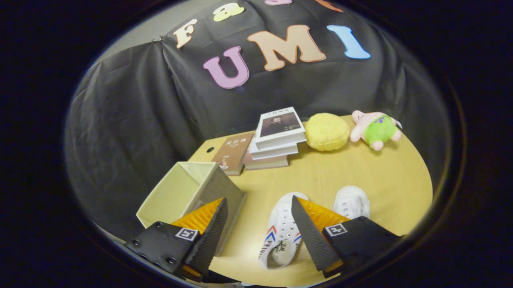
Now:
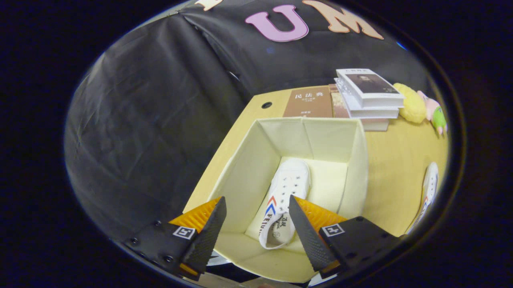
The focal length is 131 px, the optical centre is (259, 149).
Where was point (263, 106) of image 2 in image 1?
[207, 151]
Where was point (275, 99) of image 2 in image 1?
[217, 145]
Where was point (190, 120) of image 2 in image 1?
[153, 157]
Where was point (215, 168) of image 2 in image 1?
hidden
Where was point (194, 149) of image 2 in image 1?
[155, 180]
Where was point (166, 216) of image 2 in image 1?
[133, 229]
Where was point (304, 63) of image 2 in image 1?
[245, 110]
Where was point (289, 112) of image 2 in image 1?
[216, 156]
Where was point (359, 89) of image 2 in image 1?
[260, 133]
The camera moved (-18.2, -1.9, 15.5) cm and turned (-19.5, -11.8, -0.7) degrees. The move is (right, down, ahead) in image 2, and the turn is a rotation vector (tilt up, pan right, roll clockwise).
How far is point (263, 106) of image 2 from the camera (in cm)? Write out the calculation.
In image 1: (207, 151)
Lens distortion: too large to triangulate
Estimated depth ≈ 62.9 cm
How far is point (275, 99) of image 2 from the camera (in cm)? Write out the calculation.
In image 1: (217, 145)
Lens distortion: too large to triangulate
Estimated depth ≈ 60.9 cm
